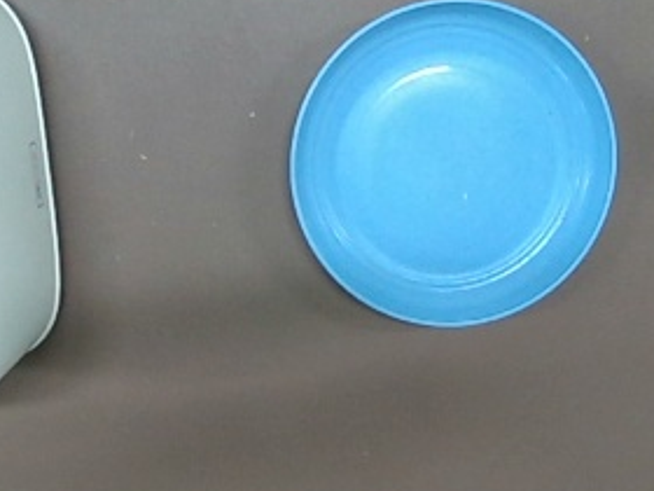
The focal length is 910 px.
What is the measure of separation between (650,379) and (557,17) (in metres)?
0.245

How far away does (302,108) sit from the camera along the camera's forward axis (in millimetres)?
541

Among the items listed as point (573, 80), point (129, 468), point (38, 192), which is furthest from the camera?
point (129, 468)

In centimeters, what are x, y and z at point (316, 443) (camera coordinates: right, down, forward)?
(-0.8, 13.0, 60.1)

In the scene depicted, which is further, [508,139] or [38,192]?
[508,139]

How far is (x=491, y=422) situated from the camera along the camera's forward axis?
60.6cm

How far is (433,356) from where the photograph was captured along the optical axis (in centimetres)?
59.6

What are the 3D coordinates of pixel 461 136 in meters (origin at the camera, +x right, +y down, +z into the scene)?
(0.083, -0.067, 0.565)

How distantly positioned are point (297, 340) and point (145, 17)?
22.4 centimetres

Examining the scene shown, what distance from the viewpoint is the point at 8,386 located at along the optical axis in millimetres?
580

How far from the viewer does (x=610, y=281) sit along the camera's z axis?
0.595m

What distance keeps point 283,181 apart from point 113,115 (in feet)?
0.372

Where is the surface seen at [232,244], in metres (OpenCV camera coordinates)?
(-0.061, -0.001, 0.574)

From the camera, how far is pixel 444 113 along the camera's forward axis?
0.562 m

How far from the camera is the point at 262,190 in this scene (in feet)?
1.869

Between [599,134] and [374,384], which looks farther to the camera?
[374,384]

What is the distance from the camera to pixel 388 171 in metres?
0.566

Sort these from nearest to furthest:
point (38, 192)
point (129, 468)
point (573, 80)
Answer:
1. point (38, 192)
2. point (573, 80)
3. point (129, 468)

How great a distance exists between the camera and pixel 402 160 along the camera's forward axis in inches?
22.25

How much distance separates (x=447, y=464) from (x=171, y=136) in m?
0.281

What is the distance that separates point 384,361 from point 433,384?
3.6 centimetres

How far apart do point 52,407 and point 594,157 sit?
380 mm

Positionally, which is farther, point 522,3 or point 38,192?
point 522,3
